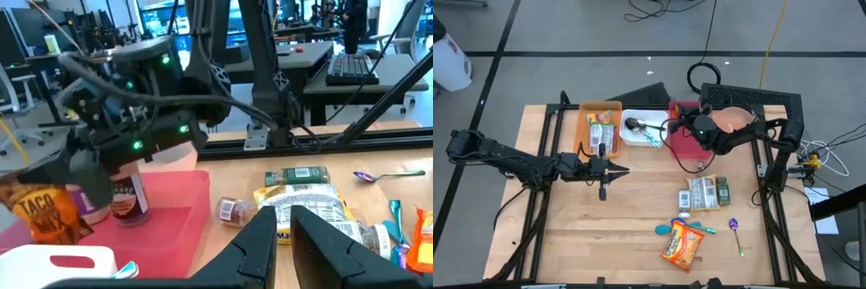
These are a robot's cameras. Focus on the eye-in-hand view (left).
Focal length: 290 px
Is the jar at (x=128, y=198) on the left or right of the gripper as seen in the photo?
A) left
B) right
A
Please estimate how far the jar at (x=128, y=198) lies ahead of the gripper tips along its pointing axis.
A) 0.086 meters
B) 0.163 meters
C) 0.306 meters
C
